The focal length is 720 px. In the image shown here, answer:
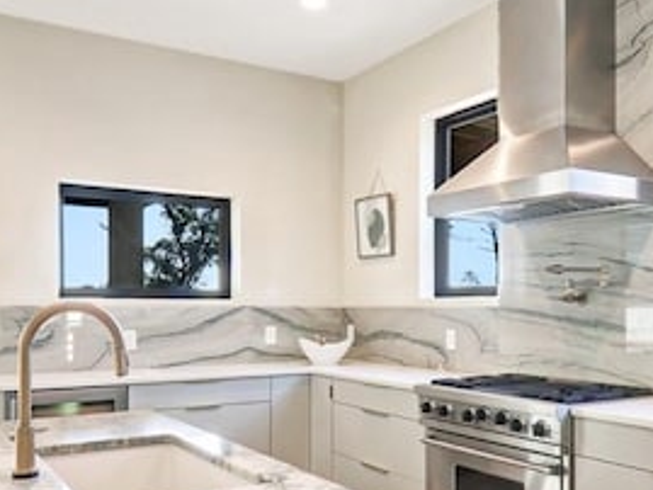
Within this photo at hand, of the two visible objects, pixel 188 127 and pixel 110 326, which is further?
pixel 188 127

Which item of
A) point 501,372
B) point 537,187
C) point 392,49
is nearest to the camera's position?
point 537,187

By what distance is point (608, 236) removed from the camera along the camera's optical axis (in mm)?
2973

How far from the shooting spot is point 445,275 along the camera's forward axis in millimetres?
4044

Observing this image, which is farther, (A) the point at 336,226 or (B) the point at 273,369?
(A) the point at 336,226

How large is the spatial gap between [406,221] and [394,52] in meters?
1.00

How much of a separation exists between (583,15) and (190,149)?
7.59 feet

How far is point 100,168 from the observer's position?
13.3ft

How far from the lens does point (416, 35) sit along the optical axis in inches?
161

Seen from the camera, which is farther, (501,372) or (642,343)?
(501,372)

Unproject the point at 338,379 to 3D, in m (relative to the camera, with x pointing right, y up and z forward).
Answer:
(0.07, -0.71, 3.73)

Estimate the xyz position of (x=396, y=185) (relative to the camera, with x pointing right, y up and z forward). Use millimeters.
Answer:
(423, 337, 4295)

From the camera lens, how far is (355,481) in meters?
3.52

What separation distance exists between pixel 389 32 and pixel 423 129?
545 millimetres

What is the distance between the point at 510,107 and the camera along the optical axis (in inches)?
123

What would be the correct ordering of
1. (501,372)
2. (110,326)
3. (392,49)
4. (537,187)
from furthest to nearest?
(392,49) → (501,372) → (537,187) → (110,326)

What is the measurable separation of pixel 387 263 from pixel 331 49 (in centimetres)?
127

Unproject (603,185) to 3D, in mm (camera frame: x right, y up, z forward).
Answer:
(1001, 209, 2591)

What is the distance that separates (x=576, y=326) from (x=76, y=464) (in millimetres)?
2173

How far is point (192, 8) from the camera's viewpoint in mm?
3763

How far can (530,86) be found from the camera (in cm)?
301

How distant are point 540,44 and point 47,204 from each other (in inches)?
100

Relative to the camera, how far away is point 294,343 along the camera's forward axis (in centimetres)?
454
